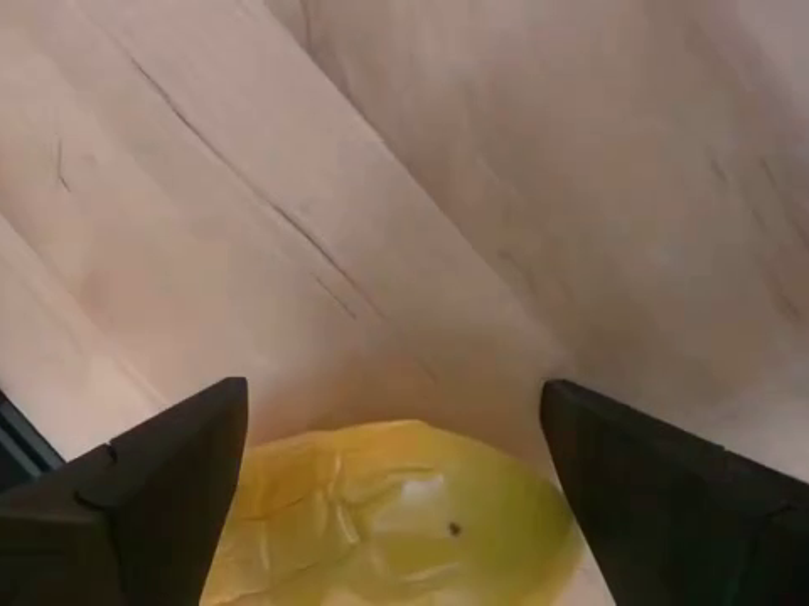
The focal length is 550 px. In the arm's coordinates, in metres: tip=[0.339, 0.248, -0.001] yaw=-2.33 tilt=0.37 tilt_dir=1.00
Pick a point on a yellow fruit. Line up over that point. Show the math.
Yellow fruit: pixel (395, 507)
Spot straight below the gripper: (422, 373)
Gap right in the image ≈ 0.002 m
Gap up in the image ≈ -0.015 m
Image right, in the arm's axes = (cos(yaw), sin(yaw)) = (cos(-2.33), sin(-2.33)) = (-0.688, -0.725)
Image up, in the arm's axes = (-sin(yaw), cos(yaw)) = (0.725, -0.688)
Move = gap right × image right + gap up × image up = 0.002 × (-0.688, -0.725) + (-0.015) × (0.725, -0.688) = (-0.012, 0.009) m
Target = tip + move = (0.339, 0.248) + (-0.012, 0.009) = (0.327, 0.257) m
Distance to move = √((-0.012)² + 0.009²) = 0.015 m
Lined up before the move (within 0.02 m)? 0.015 < 0.02, so yes
